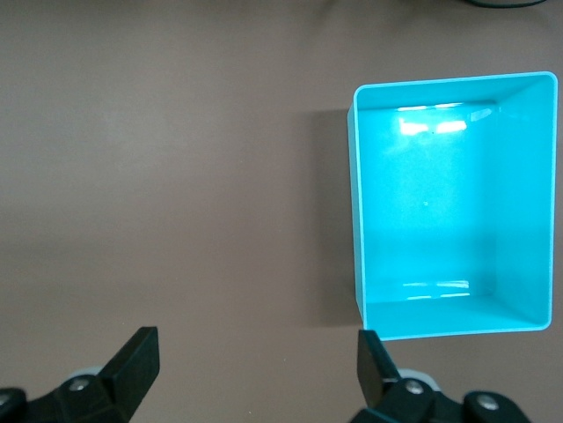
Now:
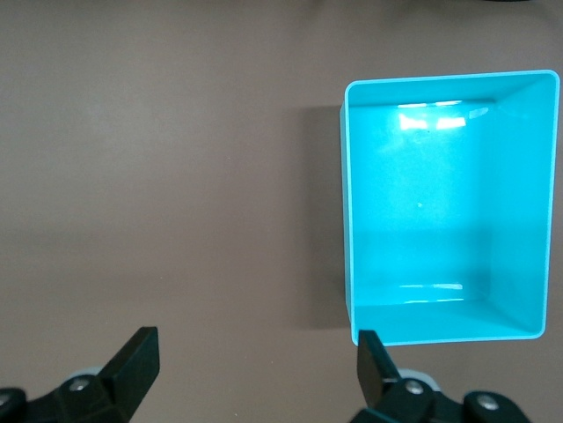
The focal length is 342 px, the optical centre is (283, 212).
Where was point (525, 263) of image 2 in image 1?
[530, 257]
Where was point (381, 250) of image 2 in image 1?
[389, 248]
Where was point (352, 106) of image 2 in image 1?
[360, 109]
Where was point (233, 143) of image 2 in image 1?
[245, 147]
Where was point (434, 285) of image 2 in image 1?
[441, 282]
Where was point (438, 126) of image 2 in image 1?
[442, 127]
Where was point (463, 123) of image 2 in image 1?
[463, 126]
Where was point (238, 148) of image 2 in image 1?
[250, 152]
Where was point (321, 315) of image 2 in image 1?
[332, 313]
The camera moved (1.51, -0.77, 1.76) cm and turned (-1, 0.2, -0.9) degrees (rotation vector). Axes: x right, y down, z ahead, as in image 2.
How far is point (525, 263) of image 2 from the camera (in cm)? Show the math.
In image 1: (530, 257)
Lens distortion: small
Corrected for the turn = (530, 257) rotated by (1, -0.2, 0.9) degrees = (527, 255)
Shift in y = 255 − 263 = -8 px, too small to triangulate
Depth by eye ≈ 43.3 cm
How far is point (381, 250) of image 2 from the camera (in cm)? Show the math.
In image 1: (389, 248)
Lens distortion: small
Corrected for the turn = (389, 248) rotated by (1, -0.2, 0.9) degrees = (387, 244)
Shift in x = 387 − 381 = 6 px, too small to triangulate
Depth by eye ≈ 50.8 cm
